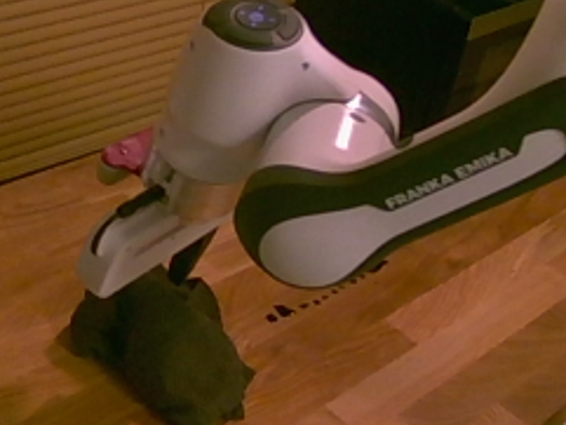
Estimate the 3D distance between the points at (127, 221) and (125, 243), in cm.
1.7
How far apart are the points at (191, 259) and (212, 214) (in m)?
0.15
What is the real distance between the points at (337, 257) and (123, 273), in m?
0.21
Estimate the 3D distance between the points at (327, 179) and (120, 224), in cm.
19.3
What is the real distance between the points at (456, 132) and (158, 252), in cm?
30.7
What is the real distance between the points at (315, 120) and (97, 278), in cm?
22.8
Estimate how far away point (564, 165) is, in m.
0.56
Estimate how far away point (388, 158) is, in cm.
59.3
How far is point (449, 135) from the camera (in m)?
0.57
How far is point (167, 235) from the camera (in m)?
0.79
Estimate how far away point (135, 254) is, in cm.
76.5
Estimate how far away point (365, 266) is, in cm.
63.4
